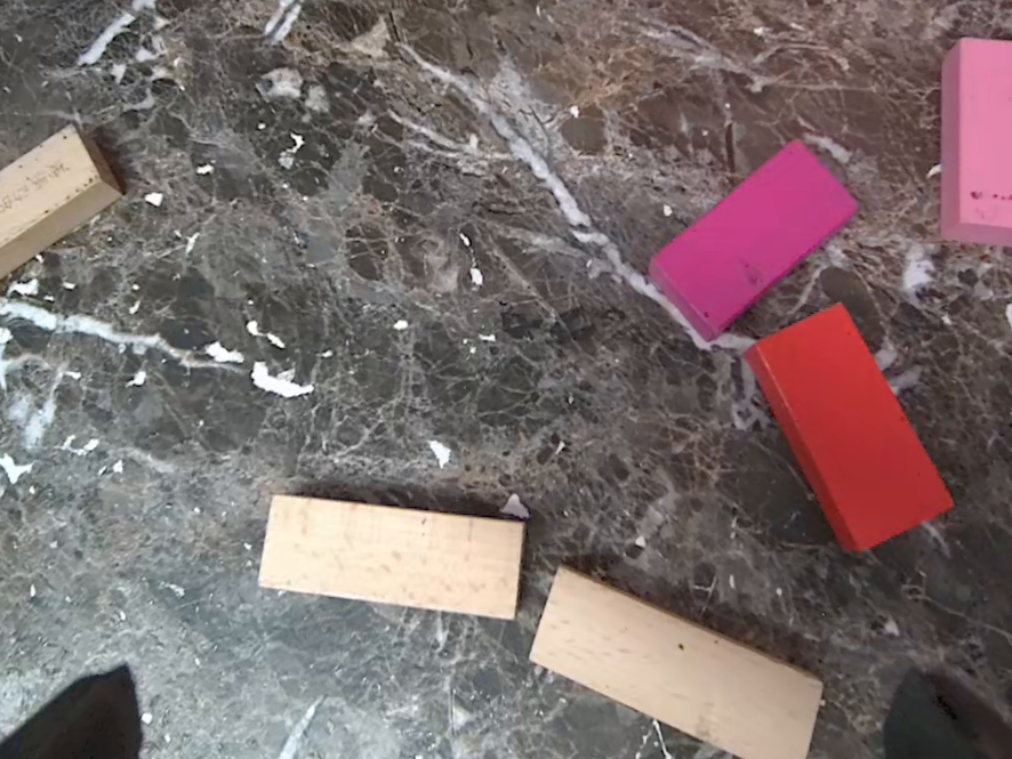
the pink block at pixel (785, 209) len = 63 mm.
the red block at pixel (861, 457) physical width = 33 mm.
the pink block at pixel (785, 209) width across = 28 mm.
